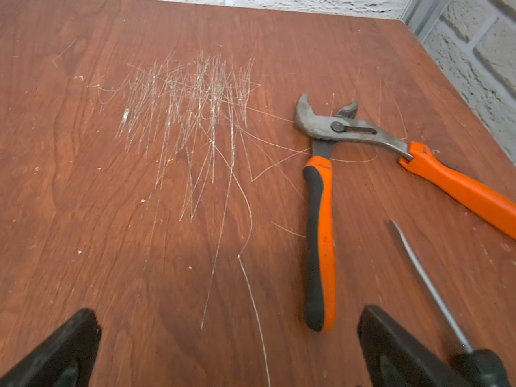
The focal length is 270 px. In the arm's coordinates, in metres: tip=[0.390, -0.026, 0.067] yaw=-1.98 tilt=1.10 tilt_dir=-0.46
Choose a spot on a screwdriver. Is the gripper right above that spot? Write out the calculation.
Screwdriver: at (430, 289)
Spot straight below the gripper: (222, 342)
Offset right in the image: about 0.123 m
Offset up in the image: about 0.027 m
Image right, in the arm's axes = (cos(yaw), sin(yaw)) = (cos(-1.98), sin(-1.98)) = (-0.398, -0.917)
Image up, in the arm's axes = (-sin(yaw), cos(yaw)) = (0.917, -0.398)
Move = offset right * image right + offset up * image up = 0.123 * (-0.398, -0.917) + 0.027 * (0.917, -0.398) = (-0.024, -0.124) m
Goal = tip + move = (0.390, -0.026) + (-0.024, -0.124) = (0.366, -0.150) m
Length of the move = sqrt((-0.024)^2 + (-0.124)^2) = 0.126 m
Lined up (within 0.02 m)? 0.126 >= 0.02, so no
